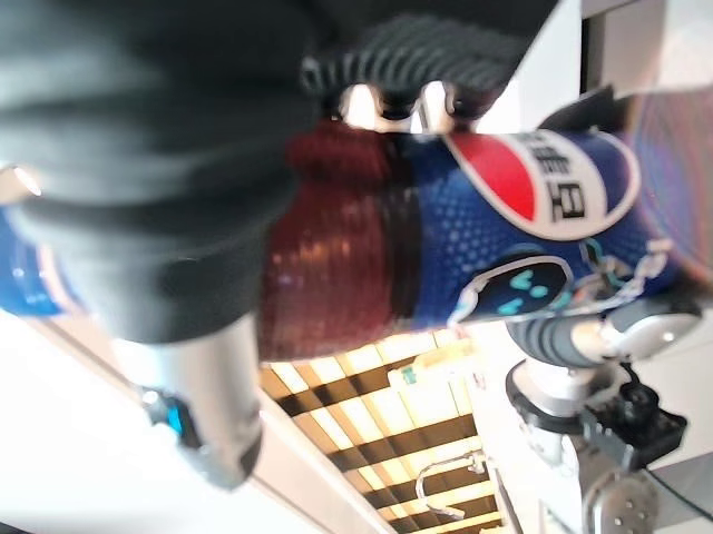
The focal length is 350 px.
Pick the farther one: the spot at (160, 324) or the spot at (113, 117). The spot at (160, 324) is deeper.
Based on this photo, what's the distance between the spot at (204, 122) and the spot at (567, 412) in mm? Roughly is fine. roughly 398 millimetres
What's the as-the-crow-flies distance from the spot at (664, 280) to the spot at (113, 117) in mm? Roughly is fine. Best guess: 175 millimetres.
Which is the more distant of the spot at (393, 248) and the spot at (204, 122)? The spot at (393, 248).
Where along the depth axis is the spot at (259, 239), counting from the camera in mm? Roughly is fine. Approximately 64 millimetres.
Order the spot at (567, 412) and the spot at (664, 280) by distance to the camera: which is closest? Looks like the spot at (664, 280).
